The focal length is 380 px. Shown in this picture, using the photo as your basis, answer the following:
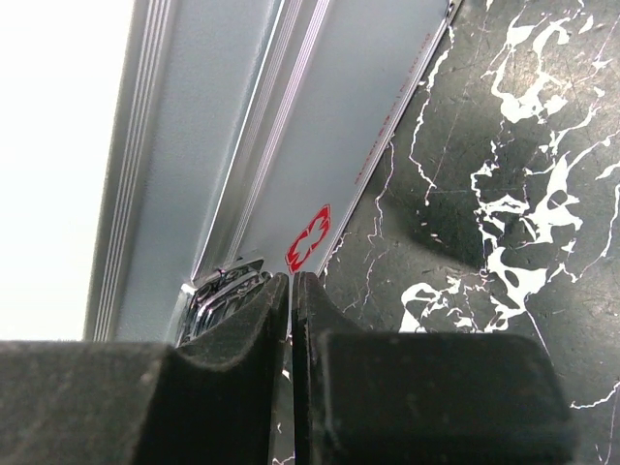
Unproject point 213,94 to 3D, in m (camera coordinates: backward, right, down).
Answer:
(-0.074, -0.019, -0.028)

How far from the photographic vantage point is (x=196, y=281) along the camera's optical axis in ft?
0.337

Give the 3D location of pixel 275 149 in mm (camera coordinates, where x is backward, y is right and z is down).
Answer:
(-102, -9, -23)

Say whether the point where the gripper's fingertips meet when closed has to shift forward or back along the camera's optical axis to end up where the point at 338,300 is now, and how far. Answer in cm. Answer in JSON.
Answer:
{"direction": "forward", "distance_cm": 9.2}

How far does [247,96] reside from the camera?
82mm

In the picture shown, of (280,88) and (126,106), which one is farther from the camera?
(280,88)

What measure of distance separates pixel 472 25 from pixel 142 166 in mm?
165

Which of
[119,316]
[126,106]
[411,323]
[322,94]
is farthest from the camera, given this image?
[411,323]

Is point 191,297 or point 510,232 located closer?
point 191,297

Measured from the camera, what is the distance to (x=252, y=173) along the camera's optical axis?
0.322 feet

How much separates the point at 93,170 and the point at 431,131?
162mm

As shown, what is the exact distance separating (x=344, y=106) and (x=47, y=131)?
0.084 m

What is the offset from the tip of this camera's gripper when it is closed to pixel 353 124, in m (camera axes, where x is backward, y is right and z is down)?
(0.013, 0.023, -0.057)

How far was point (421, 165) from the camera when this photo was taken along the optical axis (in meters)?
0.195

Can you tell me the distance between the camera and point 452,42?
0.175m

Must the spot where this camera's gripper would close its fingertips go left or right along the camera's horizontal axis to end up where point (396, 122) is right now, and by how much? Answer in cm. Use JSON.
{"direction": "right", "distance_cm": 5.1}

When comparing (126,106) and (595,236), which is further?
(595,236)

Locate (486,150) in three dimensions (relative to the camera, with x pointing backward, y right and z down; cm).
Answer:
(-17.9, 8.3, -4.0)

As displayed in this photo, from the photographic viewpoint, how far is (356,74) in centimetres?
11.7

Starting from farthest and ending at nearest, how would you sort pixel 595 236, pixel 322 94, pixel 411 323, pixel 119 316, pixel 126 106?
1. pixel 411 323
2. pixel 595 236
3. pixel 322 94
4. pixel 119 316
5. pixel 126 106

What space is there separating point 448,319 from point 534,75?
126 mm

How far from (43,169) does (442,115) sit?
0.168 metres

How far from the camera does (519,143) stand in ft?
0.563

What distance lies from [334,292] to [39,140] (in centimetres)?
19.3

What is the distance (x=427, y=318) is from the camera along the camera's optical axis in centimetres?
21.5

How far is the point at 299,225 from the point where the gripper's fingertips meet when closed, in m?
0.021

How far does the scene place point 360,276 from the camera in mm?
230
